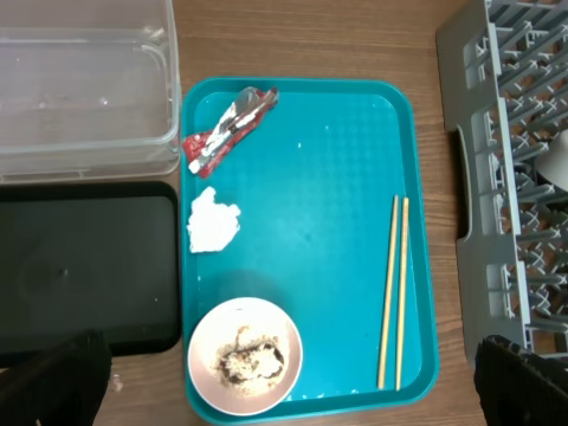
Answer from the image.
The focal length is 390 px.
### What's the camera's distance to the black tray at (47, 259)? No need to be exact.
43 cm.

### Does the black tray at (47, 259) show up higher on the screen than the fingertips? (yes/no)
Yes.

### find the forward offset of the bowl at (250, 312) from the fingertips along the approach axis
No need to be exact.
27 cm.

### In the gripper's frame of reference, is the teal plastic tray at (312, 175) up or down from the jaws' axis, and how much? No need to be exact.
Down 10 cm.

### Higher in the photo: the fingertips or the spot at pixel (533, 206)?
The spot at pixel (533, 206).

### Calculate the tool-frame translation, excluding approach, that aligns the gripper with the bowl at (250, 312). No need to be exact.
Left 5 cm, down 22 cm.

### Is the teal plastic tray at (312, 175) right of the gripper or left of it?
Right.

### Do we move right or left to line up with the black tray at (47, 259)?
Left.

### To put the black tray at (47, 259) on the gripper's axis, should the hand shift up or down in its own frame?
Down.

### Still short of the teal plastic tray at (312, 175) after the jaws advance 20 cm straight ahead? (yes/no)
Yes.

